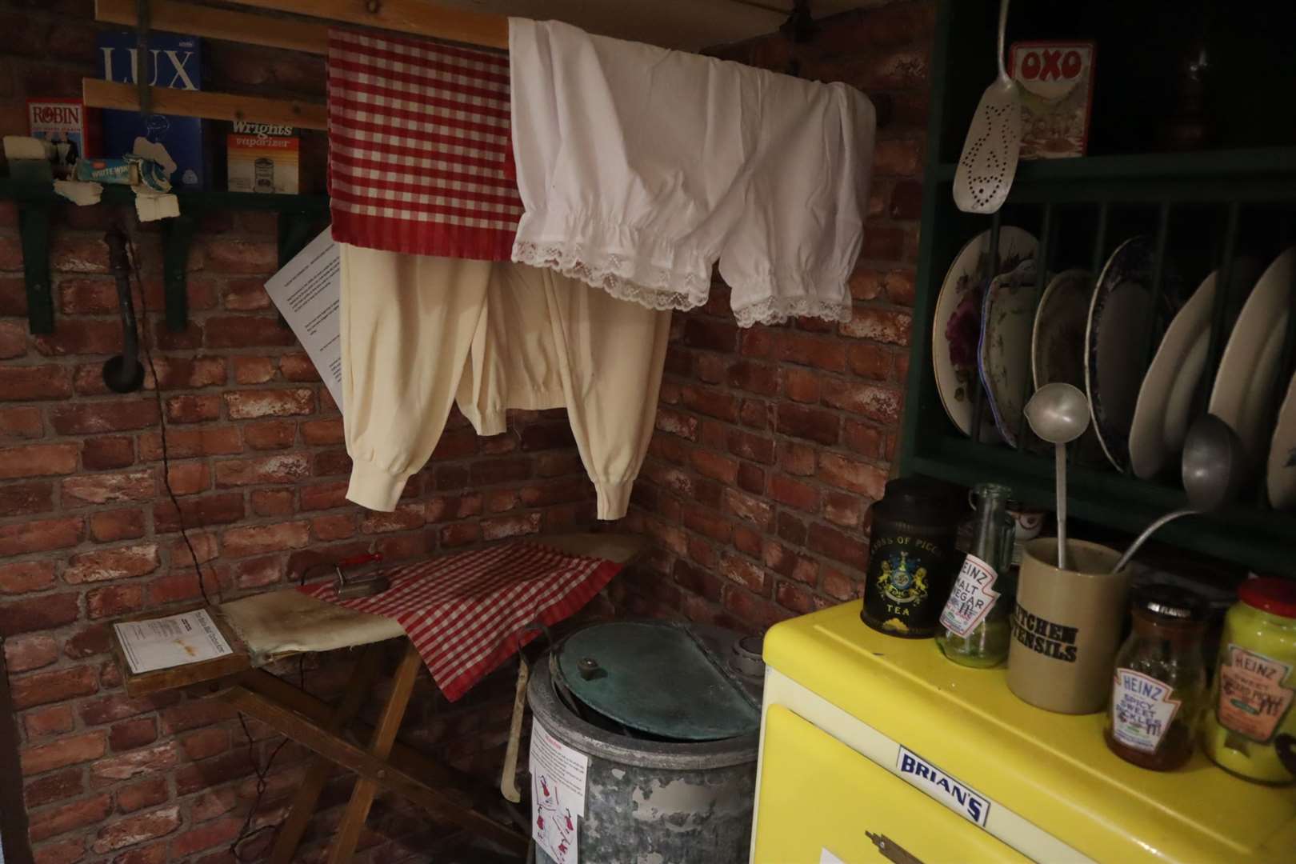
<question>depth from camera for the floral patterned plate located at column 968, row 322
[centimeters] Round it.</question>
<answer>Around 132 centimeters.</answer>
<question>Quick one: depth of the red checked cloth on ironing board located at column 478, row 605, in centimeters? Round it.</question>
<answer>Around 189 centimeters.</answer>
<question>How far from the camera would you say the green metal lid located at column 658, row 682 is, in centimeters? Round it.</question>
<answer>Around 164 centimeters.</answer>
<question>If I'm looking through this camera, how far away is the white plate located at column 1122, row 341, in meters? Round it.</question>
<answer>Around 1.23 meters.</answer>
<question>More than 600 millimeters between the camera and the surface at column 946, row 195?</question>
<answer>Yes.</answer>
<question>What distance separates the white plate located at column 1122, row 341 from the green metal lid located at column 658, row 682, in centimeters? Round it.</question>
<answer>Around 79 centimeters.</answer>
